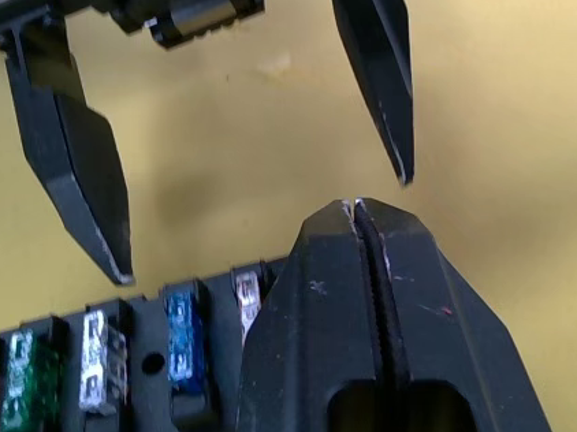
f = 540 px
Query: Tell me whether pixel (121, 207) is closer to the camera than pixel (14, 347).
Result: No.
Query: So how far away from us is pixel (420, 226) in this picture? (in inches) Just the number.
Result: 3.1
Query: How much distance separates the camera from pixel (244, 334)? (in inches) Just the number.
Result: 4.2
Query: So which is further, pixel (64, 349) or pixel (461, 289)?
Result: pixel (64, 349)
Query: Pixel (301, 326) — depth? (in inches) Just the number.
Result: 2.5
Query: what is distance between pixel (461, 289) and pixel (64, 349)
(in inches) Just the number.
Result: 3.4
